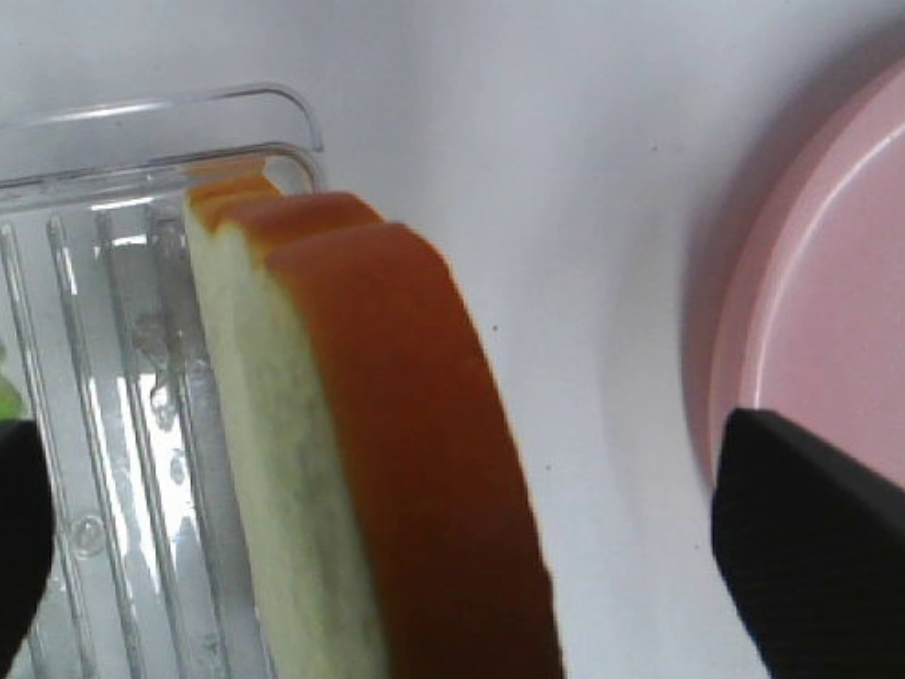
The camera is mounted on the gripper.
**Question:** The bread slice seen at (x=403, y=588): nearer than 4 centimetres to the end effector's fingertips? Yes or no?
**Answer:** Yes.

